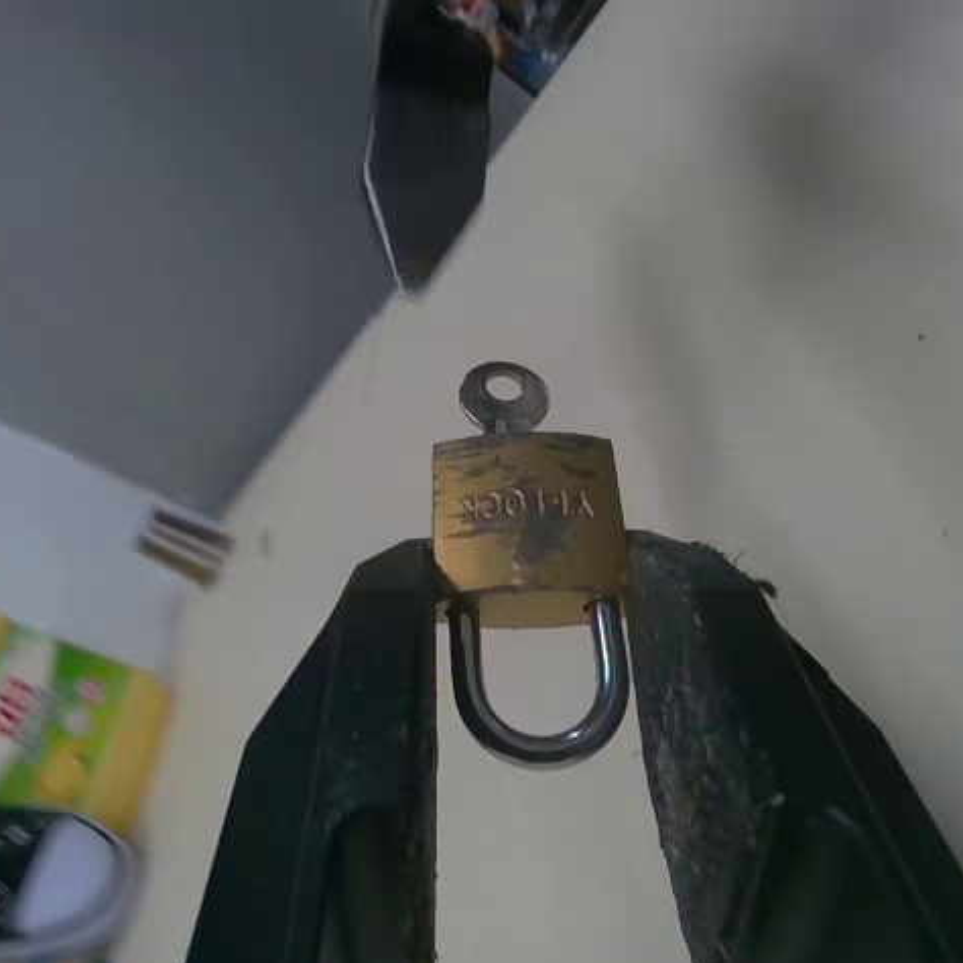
How wide is the padlock at (529,527) where the fingers would close on it, in cm?
2.2
Estimate depth: the padlock at (529,527). (in cm)
9.4
